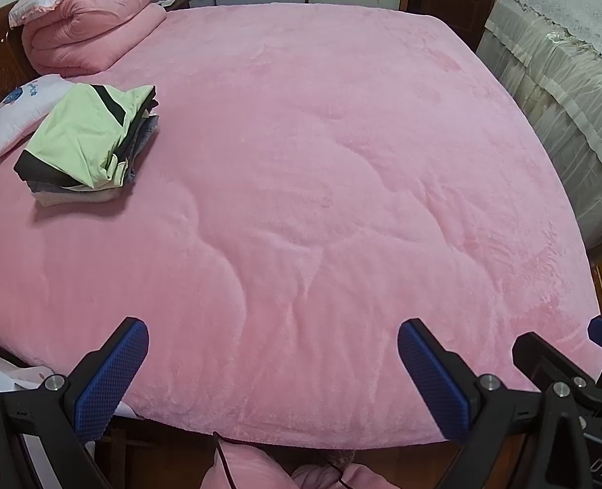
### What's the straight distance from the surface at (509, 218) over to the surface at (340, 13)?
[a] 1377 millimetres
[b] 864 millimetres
a

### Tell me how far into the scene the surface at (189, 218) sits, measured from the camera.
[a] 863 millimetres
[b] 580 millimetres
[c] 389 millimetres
b

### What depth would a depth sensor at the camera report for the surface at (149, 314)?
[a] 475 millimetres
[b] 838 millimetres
a

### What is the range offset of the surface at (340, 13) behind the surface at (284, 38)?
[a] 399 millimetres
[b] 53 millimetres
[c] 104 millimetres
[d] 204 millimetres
d

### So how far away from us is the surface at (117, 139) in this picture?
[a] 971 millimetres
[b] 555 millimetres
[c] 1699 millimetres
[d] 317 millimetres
b

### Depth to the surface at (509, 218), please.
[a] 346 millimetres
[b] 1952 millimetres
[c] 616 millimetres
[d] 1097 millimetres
c

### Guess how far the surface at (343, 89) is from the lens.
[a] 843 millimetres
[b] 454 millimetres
a

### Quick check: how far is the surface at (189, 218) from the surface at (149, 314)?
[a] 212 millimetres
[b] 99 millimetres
a

